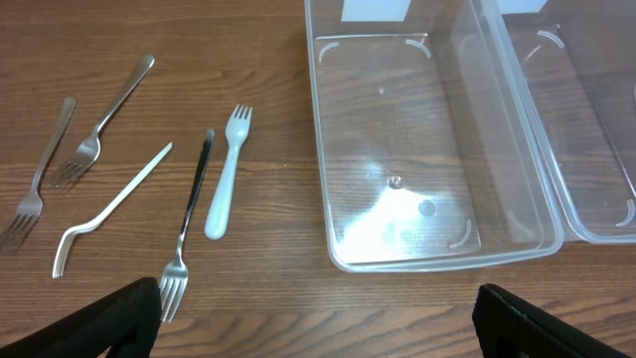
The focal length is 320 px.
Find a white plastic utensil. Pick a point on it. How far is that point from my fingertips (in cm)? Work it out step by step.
Where the fingertips would meet: at (315, 294), depth ≈ 9.5 cm
White plastic utensil: at (237, 129), depth ≈ 36.3 cm
Forward = object depth − fingertip depth = 36.3 − 9.5 = 26.8 cm
Right of the fingertips ≈ -9.1 cm
Down from the fingertips ≈ -9.0 cm
Straight-line distance = √(forward² + right² + down²) = √(26.8² + (-9.1)² + (-9.0)²) = 29.7 cm
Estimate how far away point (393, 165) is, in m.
0.366
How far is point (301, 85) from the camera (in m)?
0.396
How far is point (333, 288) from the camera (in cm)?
31.8
